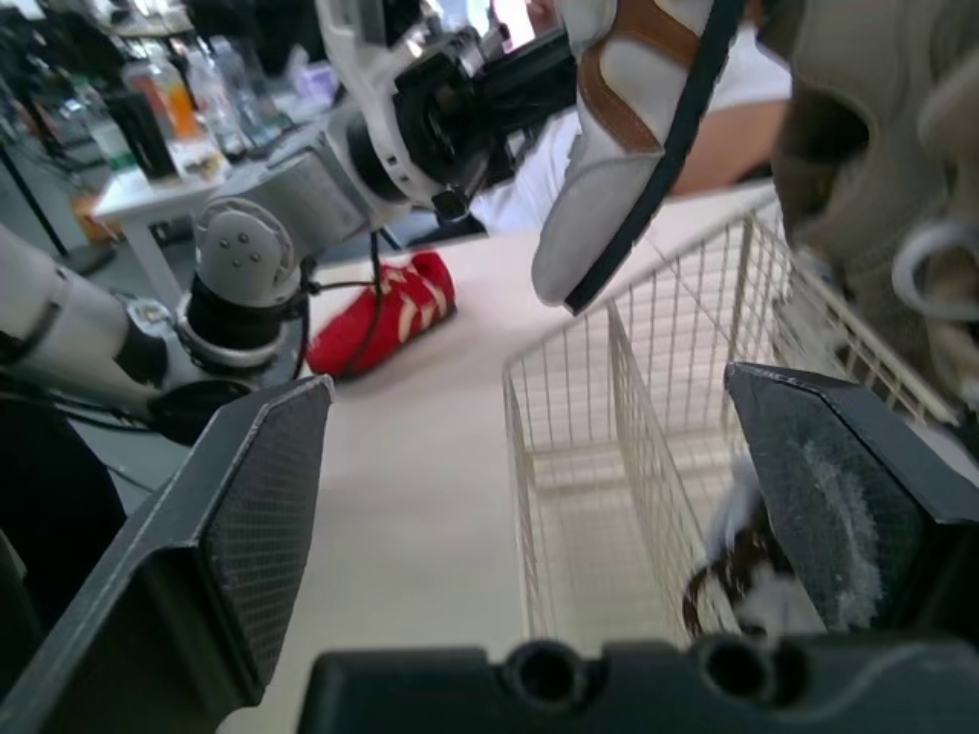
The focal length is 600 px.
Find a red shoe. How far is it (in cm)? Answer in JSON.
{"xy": [361, 337], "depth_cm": 52.9}
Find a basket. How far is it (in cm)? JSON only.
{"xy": [627, 439], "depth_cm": 40.3}
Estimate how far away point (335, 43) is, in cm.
24.1
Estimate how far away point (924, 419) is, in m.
0.178
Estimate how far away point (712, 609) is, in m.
0.189
